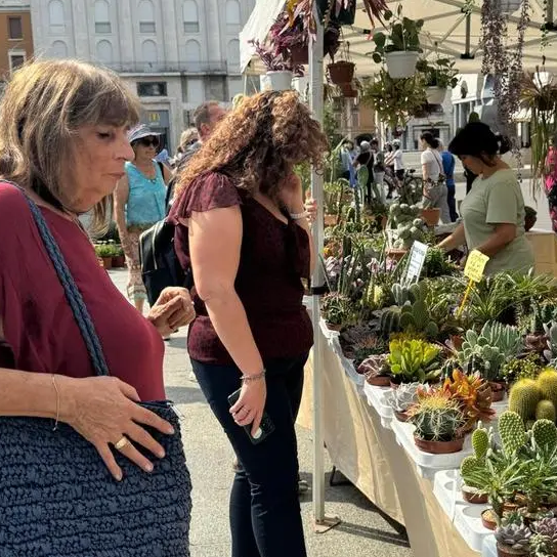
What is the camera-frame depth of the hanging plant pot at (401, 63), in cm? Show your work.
Edge pixels: (384, 64), (417, 64)
Physical size across the view ~ 20.4 cm
Size in pixels = 417 - 384 = 33 px
Focal length ~ 840 px
Distance = focal length * physical size / size in pixels = 840 * 20.4 / 33 = 519.3 cm
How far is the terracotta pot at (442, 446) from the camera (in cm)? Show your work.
Edge pixels: (414, 443), (463, 444)
Physical size across the view ~ 12.4 cm
Size in pixels = sqrt((463 - 414)**2 + (444 - 443)**2) = 49 px
Distance = focal length * physical size / size in pixels = 840 * 12.4 / 49 = 212.6 cm
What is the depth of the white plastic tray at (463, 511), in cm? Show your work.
Edge pixels: (436, 473), (484, 546)
Physical size across the view ~ 19.2 cm
Size in pixels = sqrt((484 - 436)**2 + (546 - 473)**2) = 87 px
Distance = focal length * physical size / size in pixels = 840 * 19.2 / 87 = 185.4 cm
